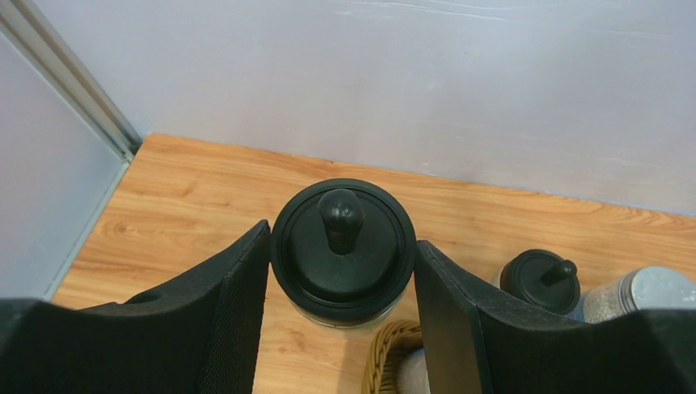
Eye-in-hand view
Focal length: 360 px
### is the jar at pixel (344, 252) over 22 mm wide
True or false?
True.

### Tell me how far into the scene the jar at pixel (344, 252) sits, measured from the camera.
0.123 m.

